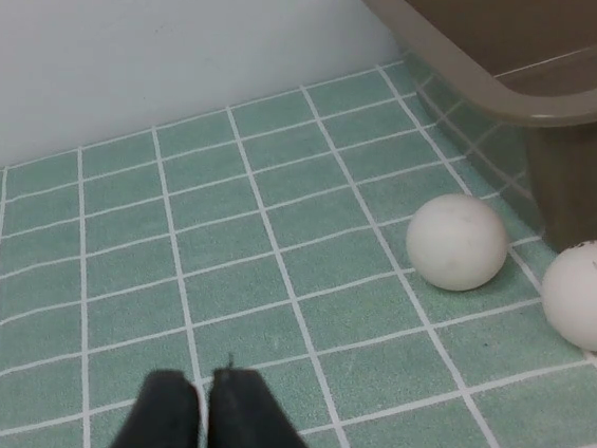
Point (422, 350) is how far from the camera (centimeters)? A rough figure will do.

38 centimeters

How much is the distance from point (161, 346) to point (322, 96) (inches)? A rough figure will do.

9 inches

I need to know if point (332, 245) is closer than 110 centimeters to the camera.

yes

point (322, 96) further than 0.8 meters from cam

no

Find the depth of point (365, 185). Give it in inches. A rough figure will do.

19 inches

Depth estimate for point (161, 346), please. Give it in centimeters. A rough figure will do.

41 centimeters

